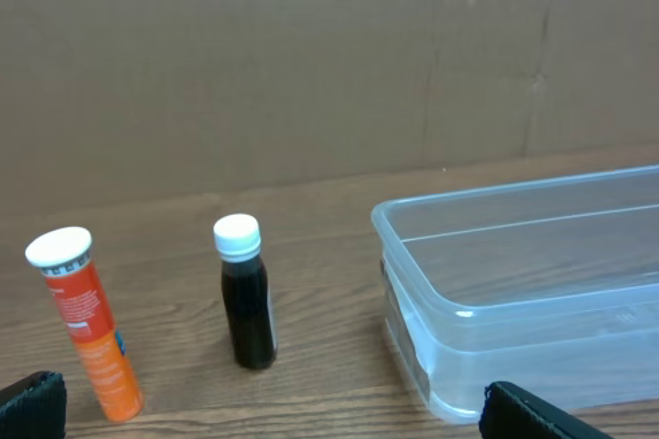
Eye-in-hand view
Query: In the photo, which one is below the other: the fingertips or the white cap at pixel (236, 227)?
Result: the fingertips
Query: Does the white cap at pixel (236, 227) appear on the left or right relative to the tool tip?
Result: left
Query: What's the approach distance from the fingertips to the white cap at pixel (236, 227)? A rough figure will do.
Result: 0.18 m
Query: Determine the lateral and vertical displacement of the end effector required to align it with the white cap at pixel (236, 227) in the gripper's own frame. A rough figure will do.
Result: left 0.02 m, then down 0.04 m
